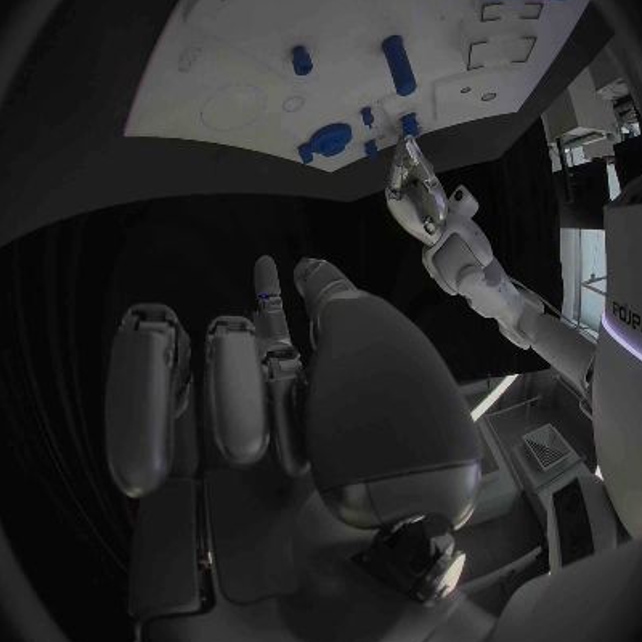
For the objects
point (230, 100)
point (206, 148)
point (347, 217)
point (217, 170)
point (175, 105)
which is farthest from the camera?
point (347, 217)

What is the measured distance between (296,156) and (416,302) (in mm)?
904

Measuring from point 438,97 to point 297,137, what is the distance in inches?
7.44

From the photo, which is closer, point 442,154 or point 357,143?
point 357,143

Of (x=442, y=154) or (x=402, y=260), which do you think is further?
(x=402, y=260)

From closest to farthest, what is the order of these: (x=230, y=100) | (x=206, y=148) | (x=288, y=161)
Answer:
(x=230, y=100) < (x=206, y=148) < (x=288, y=161)

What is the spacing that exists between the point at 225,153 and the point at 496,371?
1.684 meters

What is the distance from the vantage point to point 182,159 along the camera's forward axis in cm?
19.9

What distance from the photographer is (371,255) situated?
0.952 metres

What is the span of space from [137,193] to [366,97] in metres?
0.310

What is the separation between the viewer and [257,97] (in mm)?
150

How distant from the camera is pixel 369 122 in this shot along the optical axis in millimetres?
222

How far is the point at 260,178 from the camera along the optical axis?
0.359 metres

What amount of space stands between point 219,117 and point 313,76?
0.309 feet

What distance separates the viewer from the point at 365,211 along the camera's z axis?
894mm

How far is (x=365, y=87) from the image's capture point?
0.174 m

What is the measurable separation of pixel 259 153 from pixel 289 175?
0.136 meters

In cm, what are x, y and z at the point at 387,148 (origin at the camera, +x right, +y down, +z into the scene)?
(13.3, -27.2, 36.2)

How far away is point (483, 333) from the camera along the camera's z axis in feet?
3.596

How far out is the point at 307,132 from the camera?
0.242 meters

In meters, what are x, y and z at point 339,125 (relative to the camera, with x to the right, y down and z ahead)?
(0.026, -0.205, 0.238)

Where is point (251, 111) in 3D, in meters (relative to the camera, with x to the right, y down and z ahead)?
(-0.068, -0.165, 0.166)

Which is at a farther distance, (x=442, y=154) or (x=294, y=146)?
(x=442, y=154)
